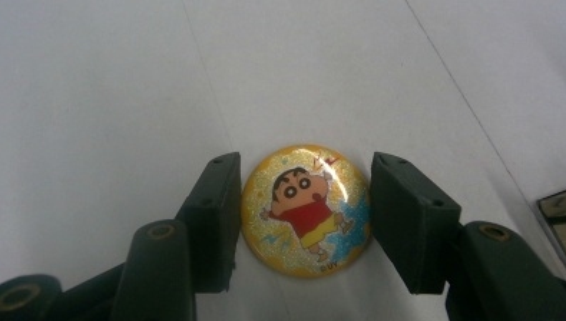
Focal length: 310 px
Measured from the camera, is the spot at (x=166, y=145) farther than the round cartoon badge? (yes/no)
Yes
